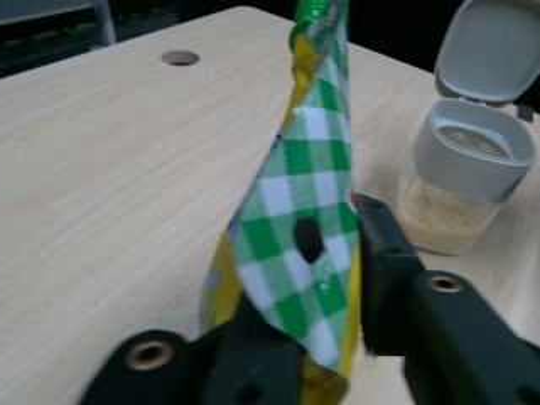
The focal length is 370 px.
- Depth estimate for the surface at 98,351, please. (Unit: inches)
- 8.8 in.
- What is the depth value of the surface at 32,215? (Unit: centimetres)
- 29.4 cm.
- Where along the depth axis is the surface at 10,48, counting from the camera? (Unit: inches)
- 74.5 in.
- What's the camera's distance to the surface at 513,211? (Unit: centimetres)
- 34.3 cm.
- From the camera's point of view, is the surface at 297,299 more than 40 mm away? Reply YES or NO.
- YES.
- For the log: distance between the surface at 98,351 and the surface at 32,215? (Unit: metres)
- 0.132 m.
